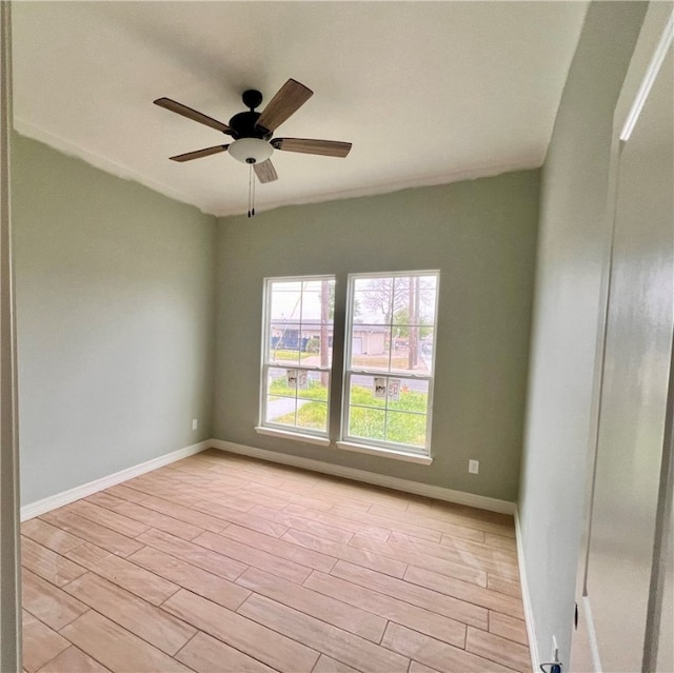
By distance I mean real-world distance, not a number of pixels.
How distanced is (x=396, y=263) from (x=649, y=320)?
2.56m

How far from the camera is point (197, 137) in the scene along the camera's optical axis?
228 cm

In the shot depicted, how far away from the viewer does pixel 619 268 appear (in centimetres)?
62

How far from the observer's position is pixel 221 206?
3.62 m

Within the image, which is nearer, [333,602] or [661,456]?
[661,456]

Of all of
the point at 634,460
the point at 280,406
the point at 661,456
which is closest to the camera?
the point at 661,456

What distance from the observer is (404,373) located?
2988 mm

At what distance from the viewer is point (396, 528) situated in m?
2.37

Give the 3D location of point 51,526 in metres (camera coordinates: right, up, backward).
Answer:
(-1.96, -1.30, -2.24)

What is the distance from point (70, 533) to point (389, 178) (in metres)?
3.55

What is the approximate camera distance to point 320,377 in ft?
11.0

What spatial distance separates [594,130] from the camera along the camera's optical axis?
1.05 metres

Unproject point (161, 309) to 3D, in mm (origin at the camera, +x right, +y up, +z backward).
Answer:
(-1721, 269, -3201)

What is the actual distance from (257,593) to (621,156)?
7.45ft

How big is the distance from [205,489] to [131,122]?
2.82 m

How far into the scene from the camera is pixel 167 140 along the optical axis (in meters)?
2.34

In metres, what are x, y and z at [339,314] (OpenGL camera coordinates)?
(0.03, 0.22, -3.18)

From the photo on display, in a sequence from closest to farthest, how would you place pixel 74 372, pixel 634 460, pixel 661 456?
1. pixel 661 456
2. pixel 634 460
3. pixel 74 372

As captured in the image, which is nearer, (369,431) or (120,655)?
(120,655)

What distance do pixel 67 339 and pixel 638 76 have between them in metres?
3.26

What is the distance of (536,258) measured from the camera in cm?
242

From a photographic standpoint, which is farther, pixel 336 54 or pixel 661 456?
pixel 336 54

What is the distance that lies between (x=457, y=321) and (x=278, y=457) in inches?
89.8
